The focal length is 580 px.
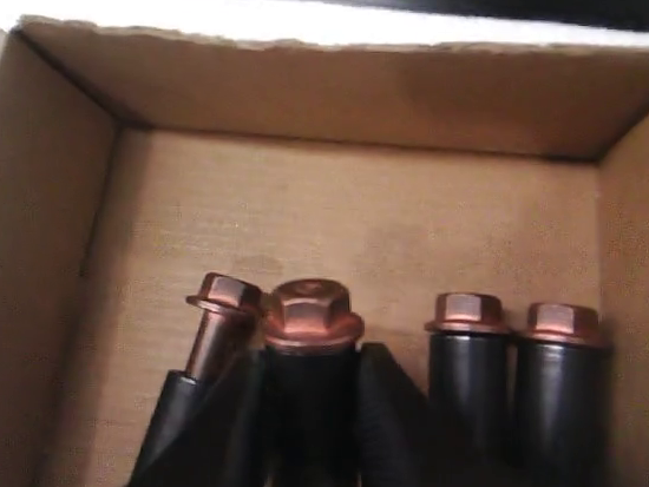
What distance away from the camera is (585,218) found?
0.546ft

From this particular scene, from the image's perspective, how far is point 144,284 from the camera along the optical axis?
171 millimetres

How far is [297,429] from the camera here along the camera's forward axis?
106 mm

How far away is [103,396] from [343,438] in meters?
0.088

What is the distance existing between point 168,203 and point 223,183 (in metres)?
0.018

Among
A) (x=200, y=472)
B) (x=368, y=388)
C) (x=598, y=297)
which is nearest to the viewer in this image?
(x=200, y=472)

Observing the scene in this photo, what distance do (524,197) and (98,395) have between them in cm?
13.5

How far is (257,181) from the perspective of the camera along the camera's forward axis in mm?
176

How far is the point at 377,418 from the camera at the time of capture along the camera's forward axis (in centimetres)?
9.9

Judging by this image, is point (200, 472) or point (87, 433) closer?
point (200, 472)

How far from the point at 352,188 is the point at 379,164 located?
0.011 metres

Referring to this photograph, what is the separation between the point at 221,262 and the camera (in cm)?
17.0

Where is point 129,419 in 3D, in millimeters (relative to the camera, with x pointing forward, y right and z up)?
(163, -55, -49)

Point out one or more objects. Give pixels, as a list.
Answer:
- cardboard box (352, 106)

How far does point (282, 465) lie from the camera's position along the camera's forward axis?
0.355ft

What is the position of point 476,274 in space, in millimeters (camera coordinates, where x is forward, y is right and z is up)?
(165, 43, -9)

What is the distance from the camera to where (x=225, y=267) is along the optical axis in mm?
169

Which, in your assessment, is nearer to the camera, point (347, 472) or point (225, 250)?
point (347, 472)
